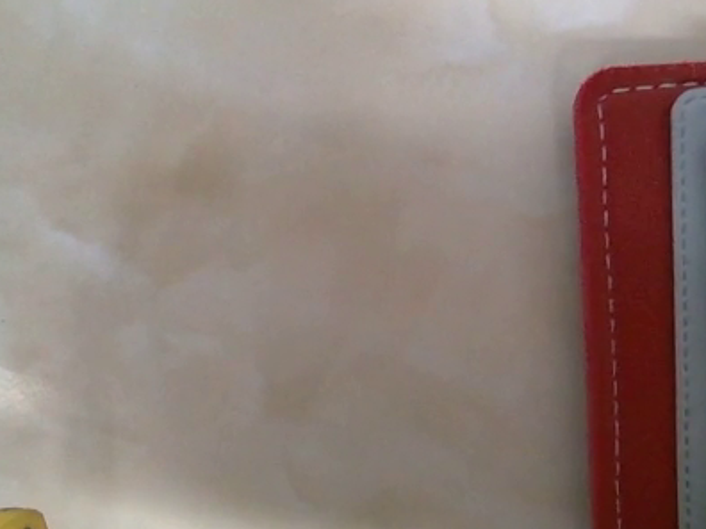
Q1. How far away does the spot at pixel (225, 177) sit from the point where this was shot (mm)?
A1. 108 millimeters from the camera.

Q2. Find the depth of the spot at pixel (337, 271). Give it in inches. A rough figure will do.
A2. Around 4 inches.

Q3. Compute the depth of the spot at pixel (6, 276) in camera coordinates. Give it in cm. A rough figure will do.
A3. Estimated at 11 centimeters.

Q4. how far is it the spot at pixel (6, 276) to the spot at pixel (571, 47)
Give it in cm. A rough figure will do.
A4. Straight line: 9 centimeters.

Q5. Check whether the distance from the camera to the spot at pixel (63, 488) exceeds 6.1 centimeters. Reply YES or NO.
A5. YES

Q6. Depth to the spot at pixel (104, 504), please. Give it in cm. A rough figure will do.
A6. 12 centimeters or so.

